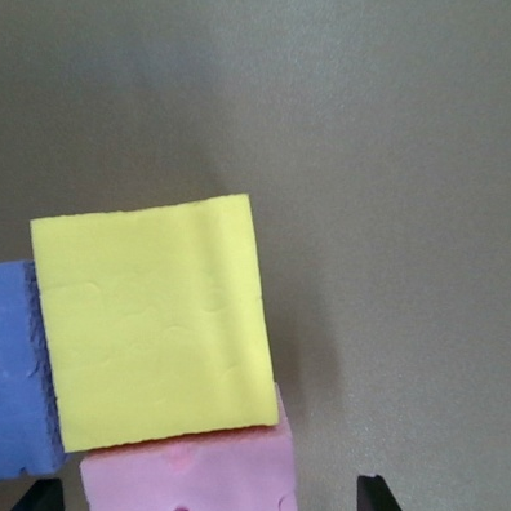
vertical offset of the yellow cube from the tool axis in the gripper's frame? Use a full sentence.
The gripper's vertical error to the yellow cube, expressed in its own frame, is 5.9 cm up.
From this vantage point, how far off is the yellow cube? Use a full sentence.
The yellow cube has a depth from the camera of 13.3 cm.
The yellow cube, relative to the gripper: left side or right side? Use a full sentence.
Relative to the end effector, the yellow cube falls on the left.
